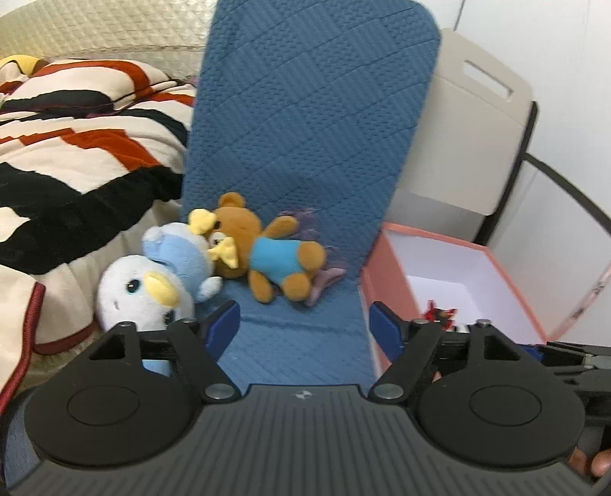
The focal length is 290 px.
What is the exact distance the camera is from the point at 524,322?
0.414 meters

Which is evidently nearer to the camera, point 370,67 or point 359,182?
point 370,67

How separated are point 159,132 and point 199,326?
21.28 inches

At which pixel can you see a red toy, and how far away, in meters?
[438, 311], 0.409 meters

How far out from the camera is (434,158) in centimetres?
49.7

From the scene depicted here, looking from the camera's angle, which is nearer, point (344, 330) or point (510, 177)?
point (344, 330)

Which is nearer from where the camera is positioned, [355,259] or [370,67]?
[370,67]

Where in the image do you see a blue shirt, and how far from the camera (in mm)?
(267,255), 427 mm

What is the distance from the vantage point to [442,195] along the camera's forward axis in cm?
54.6

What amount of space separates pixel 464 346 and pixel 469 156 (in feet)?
1.790

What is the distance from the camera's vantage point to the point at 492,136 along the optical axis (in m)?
0.481

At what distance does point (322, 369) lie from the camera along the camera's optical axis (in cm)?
37.1

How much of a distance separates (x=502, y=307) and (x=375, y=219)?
13.36 inches

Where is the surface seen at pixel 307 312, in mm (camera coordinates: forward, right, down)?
(461, 1, 115)

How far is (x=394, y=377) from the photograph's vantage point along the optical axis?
0.221 feet

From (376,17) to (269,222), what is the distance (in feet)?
1.280

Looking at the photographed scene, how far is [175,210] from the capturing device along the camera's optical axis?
47.6 cm

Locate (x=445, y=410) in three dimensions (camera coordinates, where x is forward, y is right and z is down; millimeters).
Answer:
(50, 31, 37)

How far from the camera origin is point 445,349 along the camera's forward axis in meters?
0.088

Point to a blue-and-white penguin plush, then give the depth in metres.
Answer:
[160,278], 0.298 metres

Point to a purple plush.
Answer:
(325, 275)

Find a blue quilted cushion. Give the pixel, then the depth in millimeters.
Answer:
[305, 133], 418 millimeters
